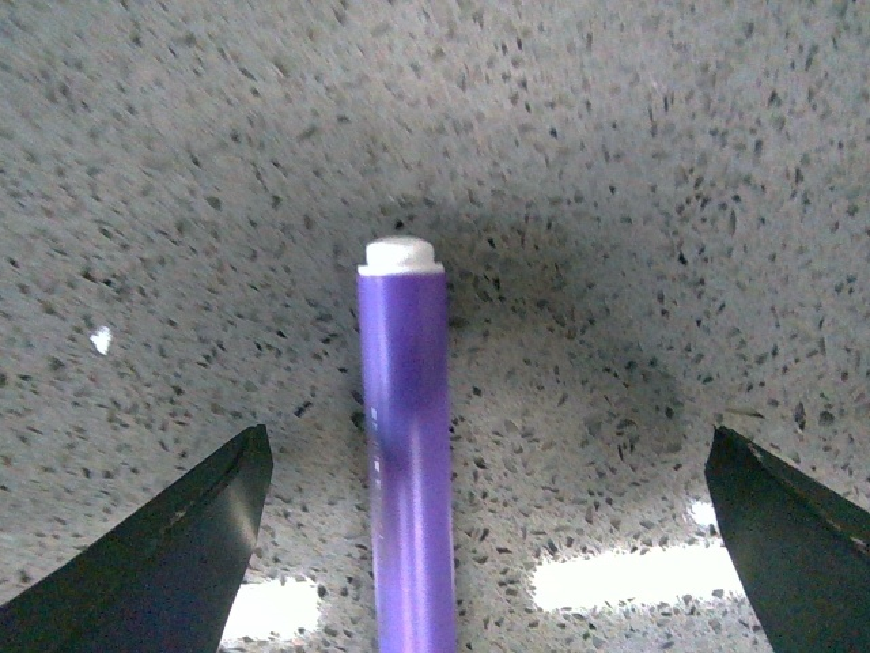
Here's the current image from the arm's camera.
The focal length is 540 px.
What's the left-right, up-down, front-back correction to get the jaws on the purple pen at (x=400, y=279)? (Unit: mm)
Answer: Left 15 millimetres, then up 32 millimetres, then forward 5 millimetres.
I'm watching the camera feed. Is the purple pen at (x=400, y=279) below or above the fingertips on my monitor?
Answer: Above.
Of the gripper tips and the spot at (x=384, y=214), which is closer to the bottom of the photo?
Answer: The gripper tips.
